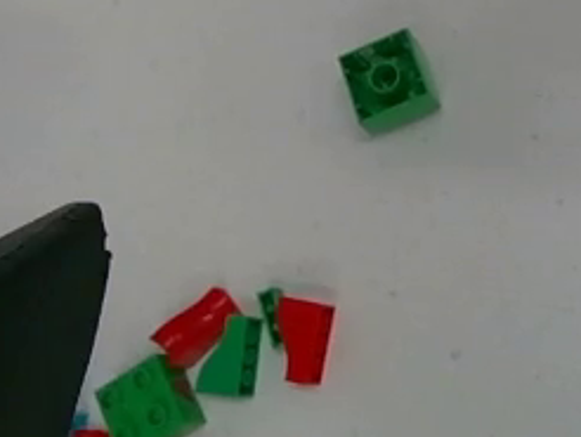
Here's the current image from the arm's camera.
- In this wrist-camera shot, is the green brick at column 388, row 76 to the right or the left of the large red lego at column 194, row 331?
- Right
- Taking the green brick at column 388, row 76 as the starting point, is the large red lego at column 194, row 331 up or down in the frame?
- Down
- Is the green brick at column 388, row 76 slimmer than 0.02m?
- No
